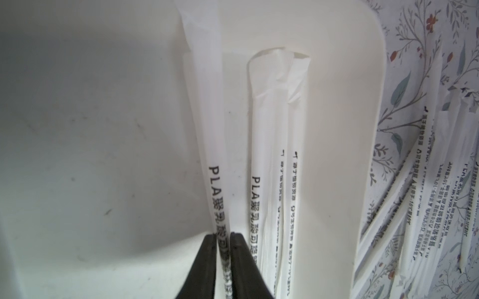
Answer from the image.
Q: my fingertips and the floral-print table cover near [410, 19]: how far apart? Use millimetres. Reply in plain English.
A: About 190 millimeters.
